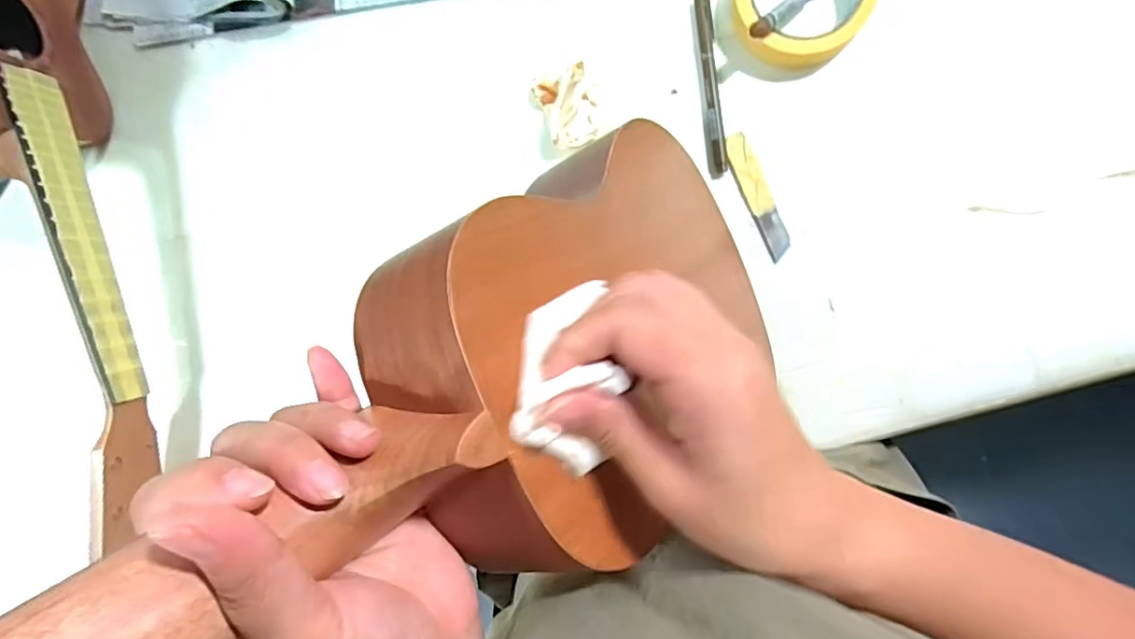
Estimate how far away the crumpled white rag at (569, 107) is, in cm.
43.8
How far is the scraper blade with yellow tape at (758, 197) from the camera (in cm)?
43.1
